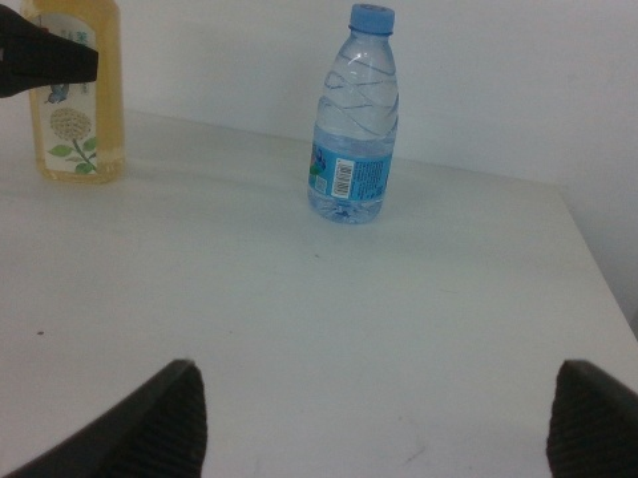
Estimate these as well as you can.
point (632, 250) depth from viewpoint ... 67.0 cm
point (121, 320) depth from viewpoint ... 36.0 cm
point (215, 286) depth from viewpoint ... 40.2 cm
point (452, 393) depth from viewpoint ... 34.0 cm
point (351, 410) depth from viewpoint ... 31.9 cm
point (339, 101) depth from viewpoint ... 44.7 cm
